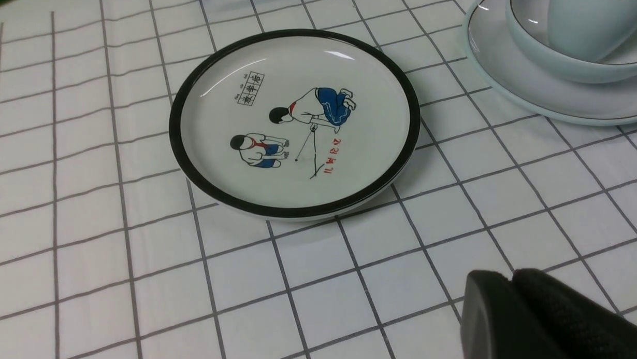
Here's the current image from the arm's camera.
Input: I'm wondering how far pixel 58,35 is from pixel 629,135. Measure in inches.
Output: 20.1
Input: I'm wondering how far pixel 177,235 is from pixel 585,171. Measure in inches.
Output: 11.9
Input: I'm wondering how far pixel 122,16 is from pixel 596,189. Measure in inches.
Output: 17.6
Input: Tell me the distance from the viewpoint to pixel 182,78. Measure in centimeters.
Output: 41.5
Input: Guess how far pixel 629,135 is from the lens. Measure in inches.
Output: 14.5
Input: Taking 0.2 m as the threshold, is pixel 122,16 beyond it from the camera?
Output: yes
